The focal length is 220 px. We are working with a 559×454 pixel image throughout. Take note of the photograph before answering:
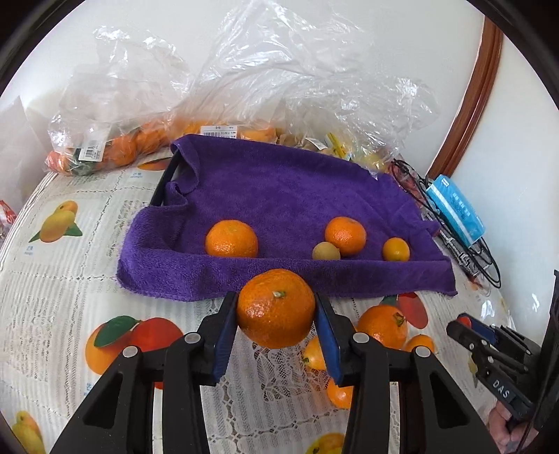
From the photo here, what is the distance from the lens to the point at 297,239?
215 millimetres

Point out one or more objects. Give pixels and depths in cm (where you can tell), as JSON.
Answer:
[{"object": "purple towel", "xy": [280, 196], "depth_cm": 25.6}, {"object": "mandarin", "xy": [276, 307], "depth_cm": 9.6}, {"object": "plain white wall", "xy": [384, 42]}]

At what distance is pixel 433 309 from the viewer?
19.9 centimetres

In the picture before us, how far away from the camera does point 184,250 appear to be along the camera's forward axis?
16.8 cm

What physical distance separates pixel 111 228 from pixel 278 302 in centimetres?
18.0

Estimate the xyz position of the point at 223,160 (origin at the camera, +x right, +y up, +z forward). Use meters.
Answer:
(-0.071, 0.112, 0.272)

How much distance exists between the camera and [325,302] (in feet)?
0.34

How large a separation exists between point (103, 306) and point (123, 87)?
8.47 inches

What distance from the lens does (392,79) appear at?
0.525 feet

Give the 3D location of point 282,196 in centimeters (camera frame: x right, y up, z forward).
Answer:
(0.8, 5.6, 25.7)

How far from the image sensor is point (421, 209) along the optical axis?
33.1 cm

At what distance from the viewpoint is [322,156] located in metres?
0.30

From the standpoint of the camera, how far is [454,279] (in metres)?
0.22

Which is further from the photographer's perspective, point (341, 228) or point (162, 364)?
point (341, 228)

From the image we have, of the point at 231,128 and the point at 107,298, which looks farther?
the point at 231,128

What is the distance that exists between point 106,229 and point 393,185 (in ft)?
1.29

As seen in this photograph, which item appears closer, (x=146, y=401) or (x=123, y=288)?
(x=146, y=401)

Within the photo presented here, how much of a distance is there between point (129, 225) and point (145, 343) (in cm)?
11.8
